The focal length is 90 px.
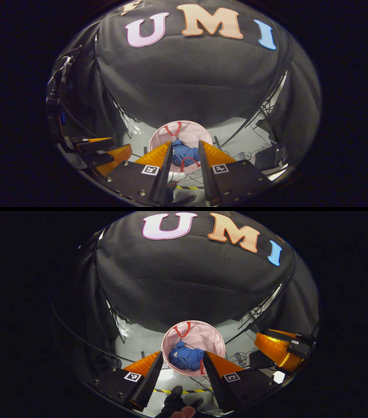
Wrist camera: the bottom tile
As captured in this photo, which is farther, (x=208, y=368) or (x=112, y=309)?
(x=112, y=309)

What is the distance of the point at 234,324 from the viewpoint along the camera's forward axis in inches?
45.15

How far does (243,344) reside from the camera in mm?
1028

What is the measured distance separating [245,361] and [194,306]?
1.183 metres

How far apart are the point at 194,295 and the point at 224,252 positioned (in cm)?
38.9

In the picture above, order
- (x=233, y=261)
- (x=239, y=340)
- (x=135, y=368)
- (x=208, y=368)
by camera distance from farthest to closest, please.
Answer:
(x=239, y=340)
(x=233, y=261)
(x=208, y=368)
(x=135, y=368)

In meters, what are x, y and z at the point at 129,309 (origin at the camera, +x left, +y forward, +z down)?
(0.461, 0.677, -0.056)

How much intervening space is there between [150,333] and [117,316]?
423 mm

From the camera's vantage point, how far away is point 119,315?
765 mm

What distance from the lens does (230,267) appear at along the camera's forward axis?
17.17 inches

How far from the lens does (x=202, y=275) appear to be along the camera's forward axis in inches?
19.95

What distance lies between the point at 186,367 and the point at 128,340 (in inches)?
27.68

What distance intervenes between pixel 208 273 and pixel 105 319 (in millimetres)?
912

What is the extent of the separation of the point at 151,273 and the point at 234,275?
20.12 inches

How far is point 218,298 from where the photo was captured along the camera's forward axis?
23.38 inches

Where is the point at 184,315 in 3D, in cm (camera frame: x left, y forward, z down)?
(0.1, 76.7, -0.4)

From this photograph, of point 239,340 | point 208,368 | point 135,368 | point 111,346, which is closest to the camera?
point 135,368

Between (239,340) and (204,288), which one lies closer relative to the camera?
(204,288)

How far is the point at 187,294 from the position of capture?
0.614 meters

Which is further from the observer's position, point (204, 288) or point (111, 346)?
point (111, 346)

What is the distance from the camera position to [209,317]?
2.400 ft

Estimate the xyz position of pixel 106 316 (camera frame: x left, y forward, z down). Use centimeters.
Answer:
(69.0, 60.1, 1.3)

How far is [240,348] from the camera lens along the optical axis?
0.997 meters
